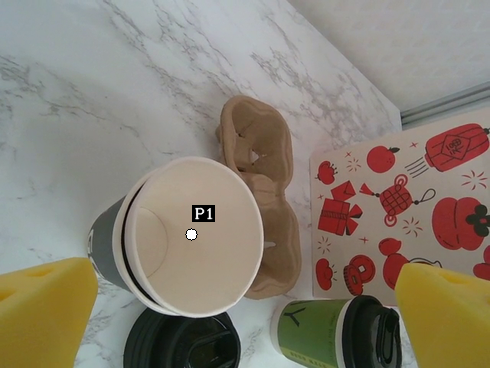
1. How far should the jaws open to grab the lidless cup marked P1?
88 millimetres
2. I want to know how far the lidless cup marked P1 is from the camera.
240 millimetres
